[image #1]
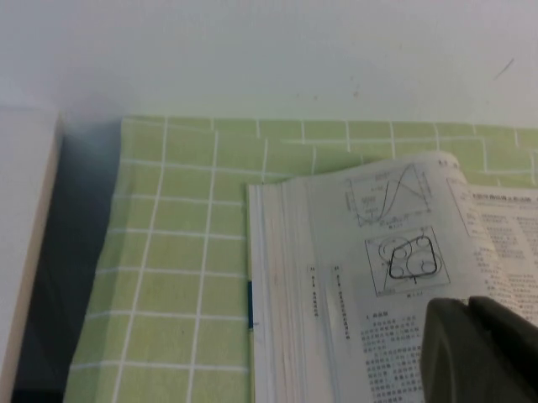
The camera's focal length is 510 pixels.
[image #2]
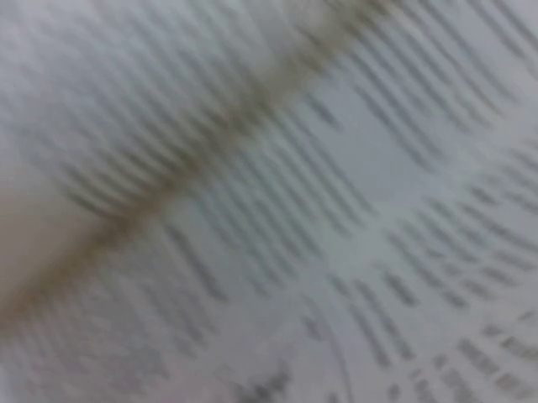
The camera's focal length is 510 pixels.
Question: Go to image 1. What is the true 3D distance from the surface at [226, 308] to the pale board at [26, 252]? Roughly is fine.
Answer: approx. 173 millimeters

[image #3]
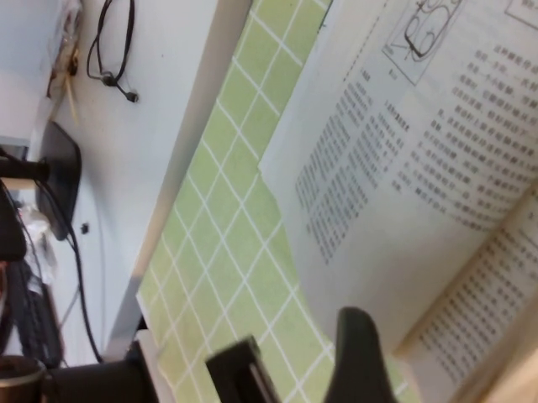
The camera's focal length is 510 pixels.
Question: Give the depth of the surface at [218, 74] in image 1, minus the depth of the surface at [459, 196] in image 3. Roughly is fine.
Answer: 305 millimeters

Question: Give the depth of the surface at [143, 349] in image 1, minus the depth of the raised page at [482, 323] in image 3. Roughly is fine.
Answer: 138 millimeters

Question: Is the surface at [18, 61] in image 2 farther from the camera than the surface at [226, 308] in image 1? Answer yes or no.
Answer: no

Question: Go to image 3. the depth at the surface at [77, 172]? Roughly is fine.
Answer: approx. 731 millimeters

